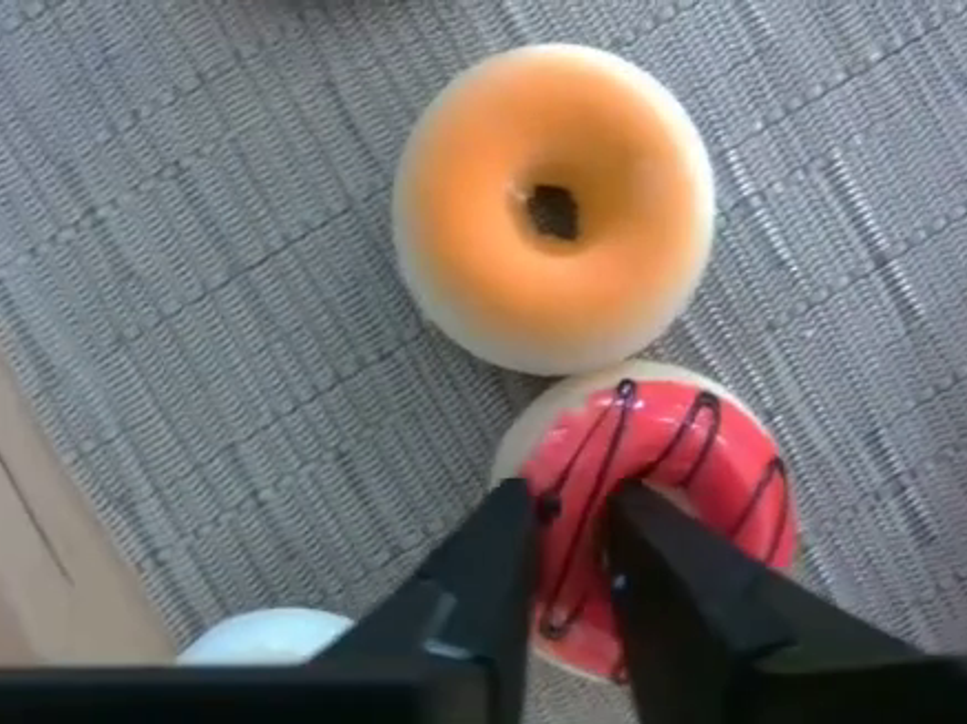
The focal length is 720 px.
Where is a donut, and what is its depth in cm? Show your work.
Location: (554, 133)
Edges: (553, 45), (553, 373)
Size in pixels = 373 − 45 = 328 px
Actual size ≈ 4.3 cm
Distance from the camera = focal length × actual size / size in pixels = 720 × 4.3 / 328 = 9.4 cm
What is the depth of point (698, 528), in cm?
8.6
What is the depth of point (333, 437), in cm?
11.7
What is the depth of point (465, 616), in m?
0.065
